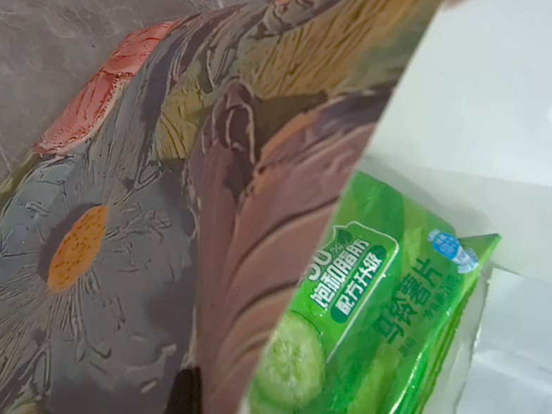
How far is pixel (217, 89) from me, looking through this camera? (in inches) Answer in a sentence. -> From the lens, pixel (217, 89) is about 4.7 inches away.
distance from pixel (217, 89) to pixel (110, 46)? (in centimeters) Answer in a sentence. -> A straight line from pixel (217, 89) to pixel (110, 46) would be 27.6 centimeters long.
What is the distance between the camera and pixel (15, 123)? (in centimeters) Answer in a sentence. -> Pixel (15, 123) appears at a camera distance of 31.8 centimeters.
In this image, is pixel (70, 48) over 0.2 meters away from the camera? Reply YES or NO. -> YES
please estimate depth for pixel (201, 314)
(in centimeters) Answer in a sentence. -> From the lens, pixel (201, 314) is about 9.7 centimeters away.
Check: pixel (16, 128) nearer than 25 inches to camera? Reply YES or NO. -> YES
